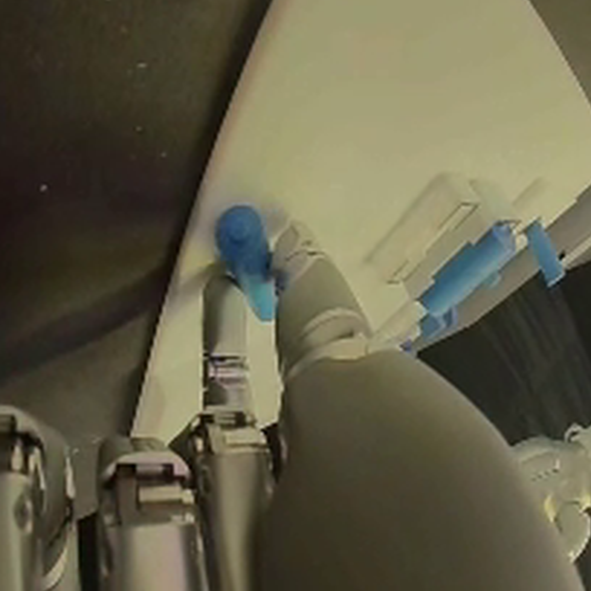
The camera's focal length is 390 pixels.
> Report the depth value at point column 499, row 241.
Around 18.5 centimetres
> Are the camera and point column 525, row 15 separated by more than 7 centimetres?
Yes
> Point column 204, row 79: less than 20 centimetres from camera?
Yes
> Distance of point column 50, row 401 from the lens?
Around 13.8 centimetres
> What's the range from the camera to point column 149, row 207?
Around 10.0 centimetres
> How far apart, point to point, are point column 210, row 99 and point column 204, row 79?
Around 0.5 centimetres
